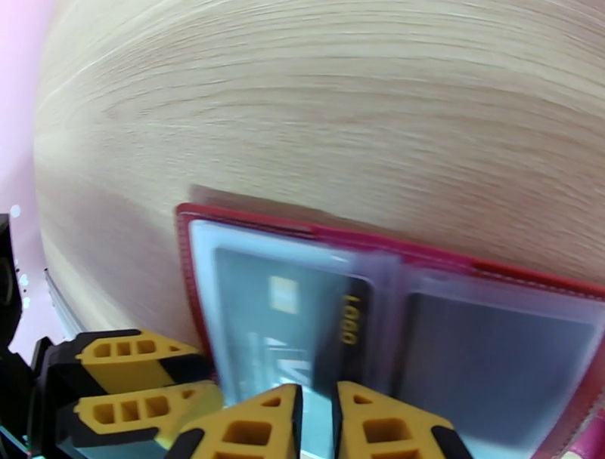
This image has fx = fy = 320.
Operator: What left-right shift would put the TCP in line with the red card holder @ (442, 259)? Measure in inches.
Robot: Right: 1.2 inches
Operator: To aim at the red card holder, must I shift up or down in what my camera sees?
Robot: Up
